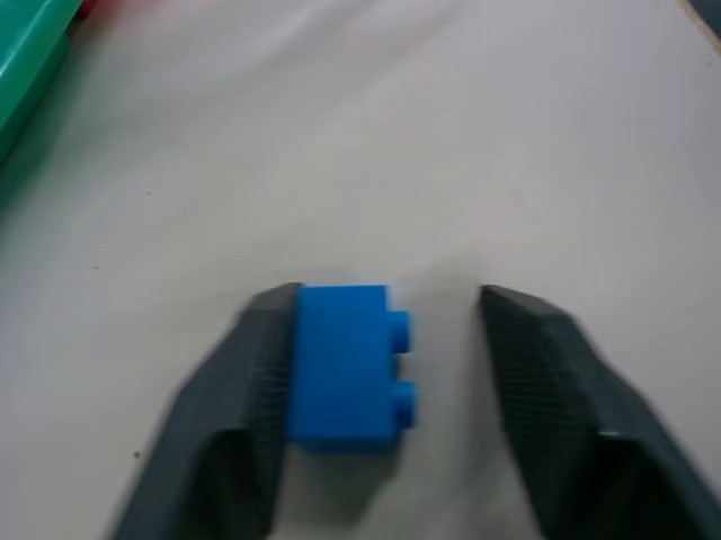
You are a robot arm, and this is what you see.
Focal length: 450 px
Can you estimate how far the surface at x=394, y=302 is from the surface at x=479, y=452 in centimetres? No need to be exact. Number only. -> 4
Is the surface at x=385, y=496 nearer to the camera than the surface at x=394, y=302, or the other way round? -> surface at x=385, y=496
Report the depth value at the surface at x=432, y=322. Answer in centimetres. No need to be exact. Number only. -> 10
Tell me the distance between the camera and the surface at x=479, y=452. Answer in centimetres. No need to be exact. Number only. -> 9
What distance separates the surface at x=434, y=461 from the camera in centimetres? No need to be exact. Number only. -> 9
